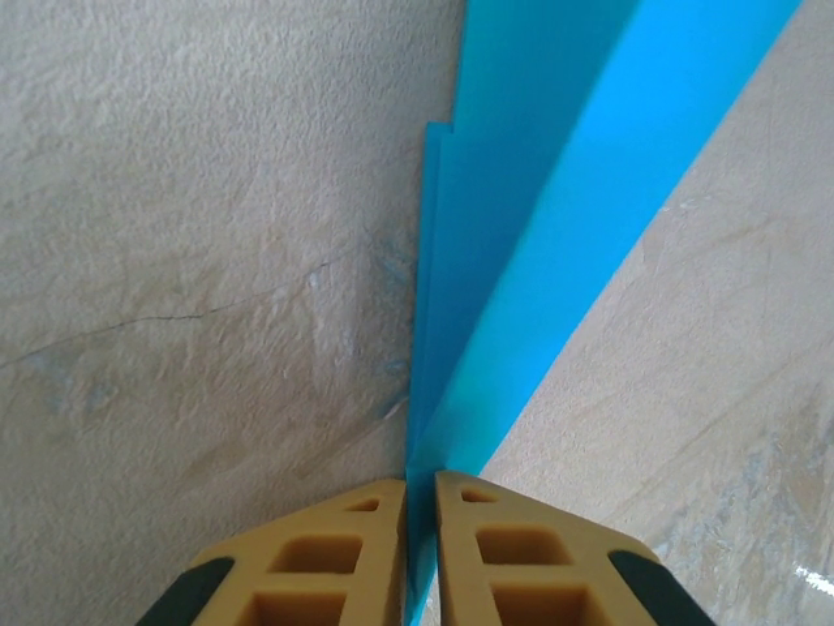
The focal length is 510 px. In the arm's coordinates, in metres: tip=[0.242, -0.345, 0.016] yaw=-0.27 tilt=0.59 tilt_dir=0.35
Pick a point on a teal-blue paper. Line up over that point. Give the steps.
Teal-blue paper: at (551, 162)
Where the gripper would land: (416, 495)
Gap right in the picture ≈ 0.002 m
Gap up in the picture ≈ 0.056 m
Picture right, in the arm's axes = (cos(yaw), sin(yaw)) = (cos(-0.27), sin(-0.27)) = (0.964, -0.267)
Picture up, in the arm's axes = (-sin(yaw), cos(yaw)) = (0.267, 0.964)
Move = gap right × picture right + gap up × picture up = 0.002 × (0.964, -0.267) + 0.056 × (0.267, 0.964) = (0.017, 0.053) m
Target = tip + move = (0.242, -0.345) + (0.017, 0.053) = (0.259, -0.292) m
Length of the move = √(0.017² + 0.053²) = 0.056 m
Lined up already (within 0.02 m)? 0.056 ≥ 0.02, so no
